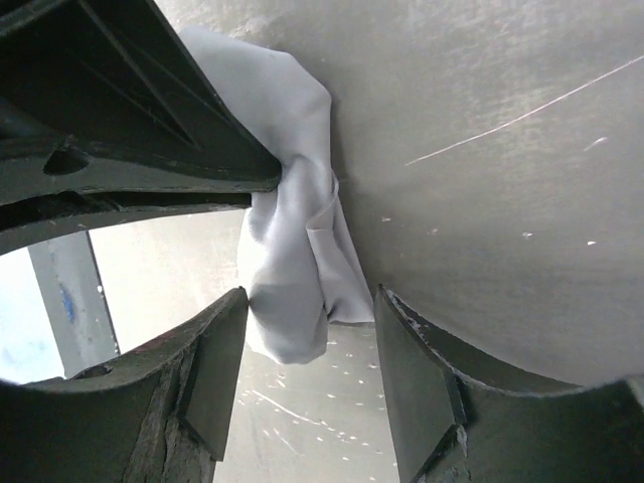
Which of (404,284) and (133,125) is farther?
(404,284)

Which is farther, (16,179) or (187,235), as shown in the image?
(187,235)

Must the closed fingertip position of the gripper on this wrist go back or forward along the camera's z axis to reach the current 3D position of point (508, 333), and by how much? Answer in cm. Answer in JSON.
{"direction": "back", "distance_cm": 1.9}

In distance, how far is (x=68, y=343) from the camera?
35.9 centimetres

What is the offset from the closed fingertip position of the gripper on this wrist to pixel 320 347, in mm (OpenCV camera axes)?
(3, 19, 2)

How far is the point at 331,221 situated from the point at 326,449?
0.393 ft

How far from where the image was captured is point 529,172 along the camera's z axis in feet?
0.380

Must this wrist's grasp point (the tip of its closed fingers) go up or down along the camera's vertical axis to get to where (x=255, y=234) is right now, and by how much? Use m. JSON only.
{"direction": "up", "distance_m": 0.024}

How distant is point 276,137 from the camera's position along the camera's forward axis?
0.149 m

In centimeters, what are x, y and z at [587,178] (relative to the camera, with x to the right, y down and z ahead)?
(7.3, -1.8, 10.8)

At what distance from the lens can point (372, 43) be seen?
0.135m

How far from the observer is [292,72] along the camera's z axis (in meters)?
0.146

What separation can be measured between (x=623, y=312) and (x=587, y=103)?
5.9 cm

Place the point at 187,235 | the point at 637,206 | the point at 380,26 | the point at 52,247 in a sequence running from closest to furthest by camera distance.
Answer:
the point at 637,206, the point at 380,26, the point at 187,235, the point at 52,247

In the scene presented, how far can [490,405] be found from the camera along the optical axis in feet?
0.176

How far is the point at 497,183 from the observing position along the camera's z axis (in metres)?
0.122

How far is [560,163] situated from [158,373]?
115mm

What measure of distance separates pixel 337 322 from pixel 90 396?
5.15 inches

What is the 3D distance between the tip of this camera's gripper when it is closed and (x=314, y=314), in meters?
0.006

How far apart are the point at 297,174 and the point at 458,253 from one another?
0.209 feet

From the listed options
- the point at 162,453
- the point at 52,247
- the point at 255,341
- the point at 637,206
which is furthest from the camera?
the point at 52,247

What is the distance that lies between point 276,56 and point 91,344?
305 millimetres

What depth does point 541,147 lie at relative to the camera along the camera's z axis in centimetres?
11.3

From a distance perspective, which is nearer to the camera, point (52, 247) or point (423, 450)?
point (423, 450)

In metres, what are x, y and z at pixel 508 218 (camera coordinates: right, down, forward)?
(0.058, -0.008, 0.122)

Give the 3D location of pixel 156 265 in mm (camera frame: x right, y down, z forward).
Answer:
(-105, 13, 250)

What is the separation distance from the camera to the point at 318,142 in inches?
5.82
